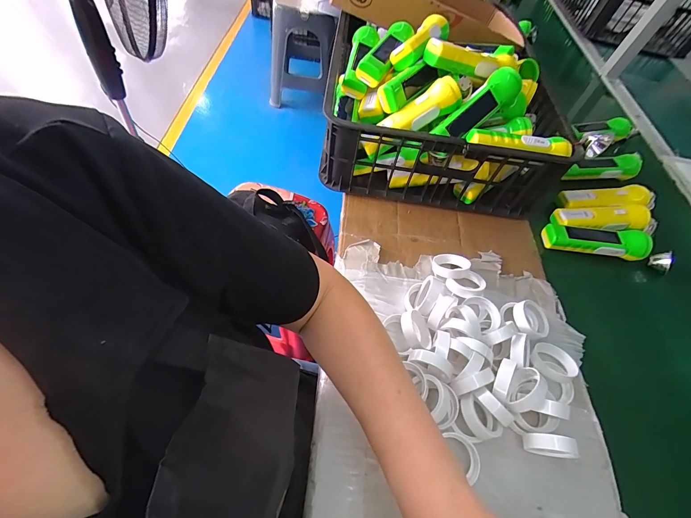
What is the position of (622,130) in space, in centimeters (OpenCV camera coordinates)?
(53.8, -24.9, 63.0)

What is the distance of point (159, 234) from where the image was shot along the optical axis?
0.590ft

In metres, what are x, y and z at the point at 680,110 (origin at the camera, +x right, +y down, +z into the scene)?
(0.728, -0.321, 0.703)

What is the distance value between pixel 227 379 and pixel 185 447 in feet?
0.133

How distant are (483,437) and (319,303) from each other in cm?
23.5

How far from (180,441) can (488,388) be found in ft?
1.037

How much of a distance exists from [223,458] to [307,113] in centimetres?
161.4

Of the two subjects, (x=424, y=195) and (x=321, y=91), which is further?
(x=321, y=91)

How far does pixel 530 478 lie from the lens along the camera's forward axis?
0.352 meters

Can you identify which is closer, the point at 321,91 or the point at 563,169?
the point at 563,169

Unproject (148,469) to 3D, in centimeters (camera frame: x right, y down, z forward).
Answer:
(-9.6, 10.2, 15.8)

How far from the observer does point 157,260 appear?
180mm

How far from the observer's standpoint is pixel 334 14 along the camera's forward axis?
101.8cm

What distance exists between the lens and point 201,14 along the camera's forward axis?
145.3 centimetres

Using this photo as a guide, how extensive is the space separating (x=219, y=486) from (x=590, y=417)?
423mm

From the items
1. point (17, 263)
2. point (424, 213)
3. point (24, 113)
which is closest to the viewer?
point (17, 263)

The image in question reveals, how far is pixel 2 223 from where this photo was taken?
0.128m

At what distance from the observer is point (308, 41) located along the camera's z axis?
54.95 inches

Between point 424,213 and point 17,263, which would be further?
point 424,213

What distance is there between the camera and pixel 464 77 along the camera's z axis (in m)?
0.470

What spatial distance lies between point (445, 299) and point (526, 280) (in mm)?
161

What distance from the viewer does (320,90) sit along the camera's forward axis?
1.440 meters

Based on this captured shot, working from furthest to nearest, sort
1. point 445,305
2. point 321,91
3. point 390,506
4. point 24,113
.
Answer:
1. point 321,91
2. point 445,305
3. point 390,506
4. point 24,113
